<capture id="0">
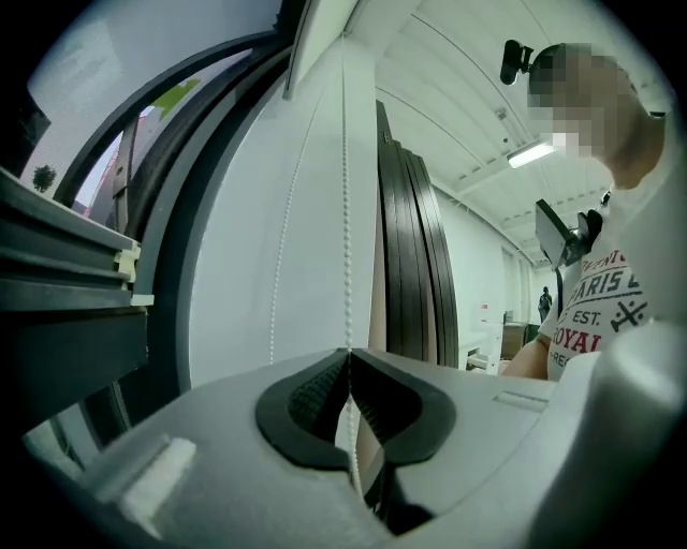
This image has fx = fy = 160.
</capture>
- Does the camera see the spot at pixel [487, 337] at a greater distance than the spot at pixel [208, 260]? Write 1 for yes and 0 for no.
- 1
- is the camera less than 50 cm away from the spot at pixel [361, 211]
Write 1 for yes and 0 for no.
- 1
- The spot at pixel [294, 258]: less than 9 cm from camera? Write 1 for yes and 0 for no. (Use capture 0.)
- 0
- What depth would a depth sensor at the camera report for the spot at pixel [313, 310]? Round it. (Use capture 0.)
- around 21 cm
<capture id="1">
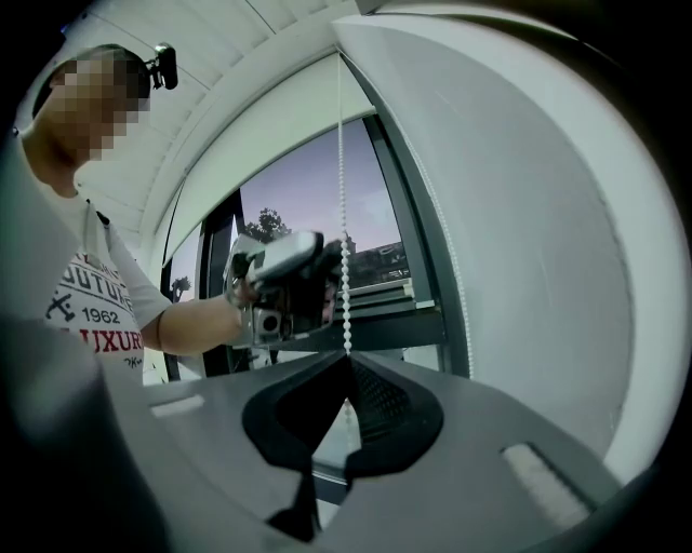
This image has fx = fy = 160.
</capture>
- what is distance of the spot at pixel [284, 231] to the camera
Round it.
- around 49 cm
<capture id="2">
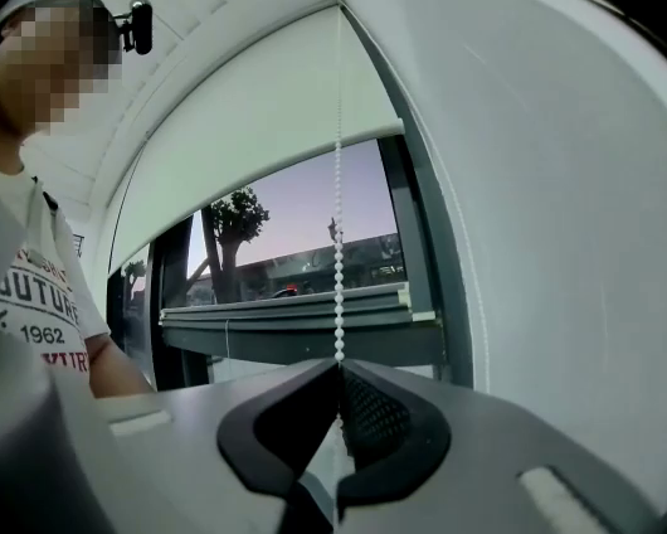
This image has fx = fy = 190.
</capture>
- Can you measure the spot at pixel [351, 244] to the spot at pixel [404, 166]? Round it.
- around 17 cm
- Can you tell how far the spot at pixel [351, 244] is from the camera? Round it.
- around 35 cm
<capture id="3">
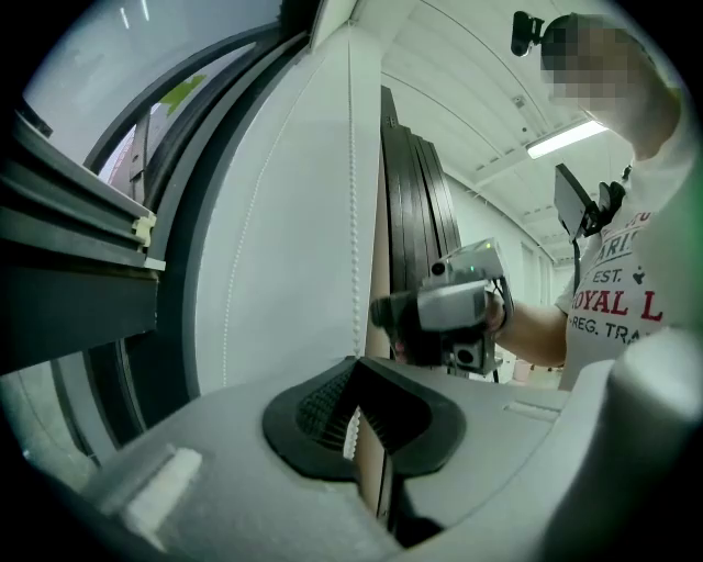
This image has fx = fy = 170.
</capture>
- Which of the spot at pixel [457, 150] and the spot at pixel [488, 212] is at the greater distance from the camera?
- the spot at pixel [488, 212]
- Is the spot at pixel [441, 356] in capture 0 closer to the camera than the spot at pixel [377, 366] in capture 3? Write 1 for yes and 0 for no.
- 0
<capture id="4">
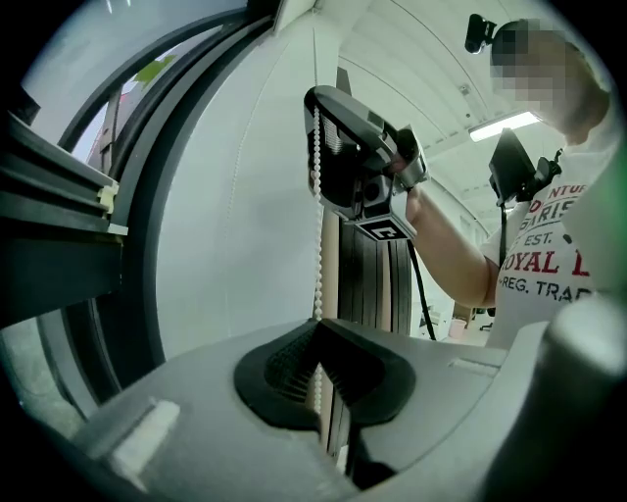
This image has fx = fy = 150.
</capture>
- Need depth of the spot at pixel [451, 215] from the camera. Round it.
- around 263 cm
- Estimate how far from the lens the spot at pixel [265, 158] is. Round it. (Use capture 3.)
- around 21 cm
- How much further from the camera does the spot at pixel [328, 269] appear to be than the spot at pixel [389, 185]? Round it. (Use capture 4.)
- around 17 cm
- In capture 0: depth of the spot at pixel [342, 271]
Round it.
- around 23 cm
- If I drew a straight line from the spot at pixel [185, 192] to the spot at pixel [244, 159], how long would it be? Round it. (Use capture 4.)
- around 11 cm
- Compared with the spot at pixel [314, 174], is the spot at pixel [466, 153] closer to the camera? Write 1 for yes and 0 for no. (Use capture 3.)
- 0
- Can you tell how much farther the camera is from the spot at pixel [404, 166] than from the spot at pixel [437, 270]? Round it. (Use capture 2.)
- around 5 cm
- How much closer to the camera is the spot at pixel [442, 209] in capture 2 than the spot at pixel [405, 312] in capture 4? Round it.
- 31 cm
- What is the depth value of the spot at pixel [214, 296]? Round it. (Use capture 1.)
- around 57 cm
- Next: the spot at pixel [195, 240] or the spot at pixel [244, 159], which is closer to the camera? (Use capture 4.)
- the spot at pixel [195, 240]
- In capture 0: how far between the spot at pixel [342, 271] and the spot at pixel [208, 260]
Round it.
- around 18 cm
